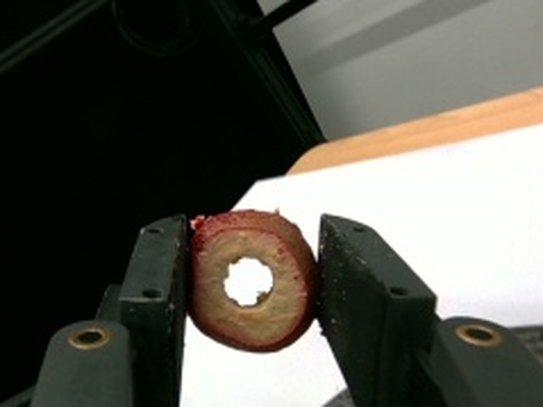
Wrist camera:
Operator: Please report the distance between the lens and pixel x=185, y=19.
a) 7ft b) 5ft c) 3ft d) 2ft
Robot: b
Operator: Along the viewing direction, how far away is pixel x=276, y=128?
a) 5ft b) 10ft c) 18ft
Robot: a
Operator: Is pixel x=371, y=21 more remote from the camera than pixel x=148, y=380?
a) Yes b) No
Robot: a
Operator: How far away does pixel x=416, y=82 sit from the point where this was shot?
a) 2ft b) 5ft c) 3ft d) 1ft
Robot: b
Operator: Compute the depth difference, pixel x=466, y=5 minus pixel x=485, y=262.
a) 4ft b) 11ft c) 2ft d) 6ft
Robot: a
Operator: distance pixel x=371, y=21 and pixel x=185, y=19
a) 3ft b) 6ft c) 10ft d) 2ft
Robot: d
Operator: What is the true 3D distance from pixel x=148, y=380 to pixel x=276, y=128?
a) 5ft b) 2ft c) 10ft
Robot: a
